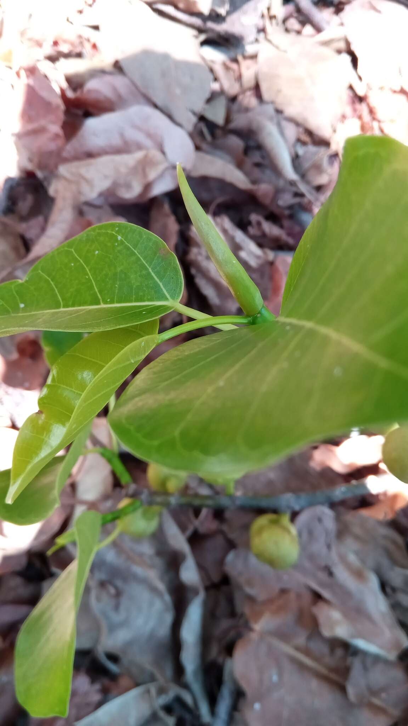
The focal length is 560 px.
closer one (the green leaf at pixel (54, 632), the dead leaf on ground at pixel (154, 610)) ... the green leaf
the unripe fig at pixel (274, 541) z distance from camera ... 18.6 cm
the dead leaf on ground at pixel (154, 610)_width ... 4.7 cm
width across the brown branch at pixel (254, 500) ... 0.5 cm
depth of the brown branch at pixel (254, 500) ... 19.2 cm
